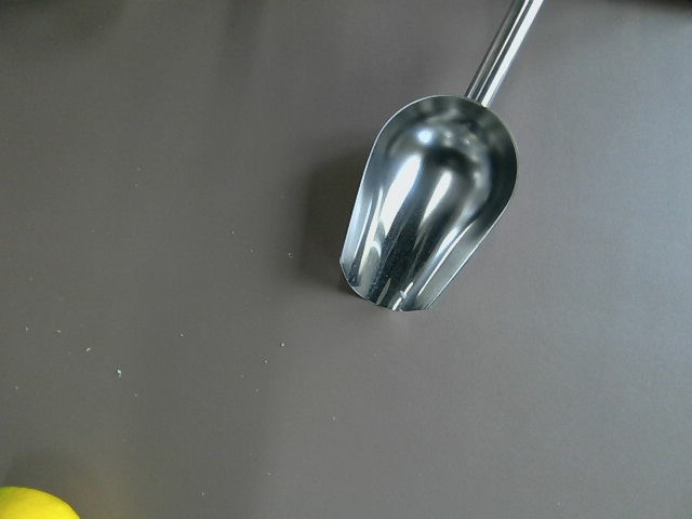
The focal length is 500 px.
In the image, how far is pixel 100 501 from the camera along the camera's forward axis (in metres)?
0.335

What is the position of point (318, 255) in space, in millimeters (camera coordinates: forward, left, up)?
(361, 21, 2)

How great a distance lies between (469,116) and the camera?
0.333 metres

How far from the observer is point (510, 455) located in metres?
0.348

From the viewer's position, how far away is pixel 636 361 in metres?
0.360

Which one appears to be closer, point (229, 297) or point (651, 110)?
point (229, 297)

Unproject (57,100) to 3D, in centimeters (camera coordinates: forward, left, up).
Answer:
(36.7, 21.3, 11.6)

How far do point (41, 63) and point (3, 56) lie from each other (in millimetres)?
29

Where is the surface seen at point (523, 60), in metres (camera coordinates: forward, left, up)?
(0.385, -0.136, 0.153)

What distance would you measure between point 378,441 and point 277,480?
0.074m

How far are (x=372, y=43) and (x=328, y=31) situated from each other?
35mm

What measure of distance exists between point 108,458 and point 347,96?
307 millimetres

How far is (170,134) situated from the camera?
0.367 m

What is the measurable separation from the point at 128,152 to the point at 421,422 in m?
0.285

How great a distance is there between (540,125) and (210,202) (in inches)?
9.97

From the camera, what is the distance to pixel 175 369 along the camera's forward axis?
347 mm

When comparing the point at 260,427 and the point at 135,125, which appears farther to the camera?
the point at 135,125

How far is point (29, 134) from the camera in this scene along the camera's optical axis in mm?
363

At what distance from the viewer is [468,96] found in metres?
0.334

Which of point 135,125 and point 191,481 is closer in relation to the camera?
point 191,481

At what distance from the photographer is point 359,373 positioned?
0.351 metres
